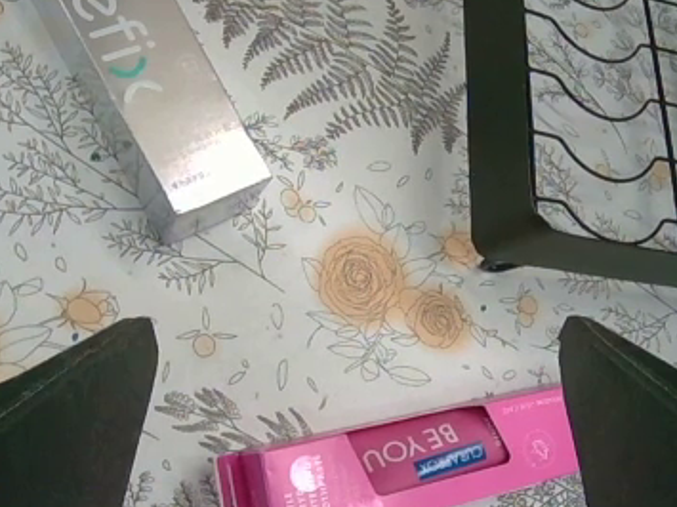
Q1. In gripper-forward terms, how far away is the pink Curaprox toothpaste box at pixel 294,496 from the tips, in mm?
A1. around 21 millimeters

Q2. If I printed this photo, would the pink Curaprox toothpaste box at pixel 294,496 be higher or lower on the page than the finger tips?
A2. lower

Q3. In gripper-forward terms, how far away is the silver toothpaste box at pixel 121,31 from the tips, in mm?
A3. around 168 millimeters

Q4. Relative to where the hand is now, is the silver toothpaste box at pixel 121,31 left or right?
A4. left

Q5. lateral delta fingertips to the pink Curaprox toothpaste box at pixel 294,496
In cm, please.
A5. left by 2.3 centimeters

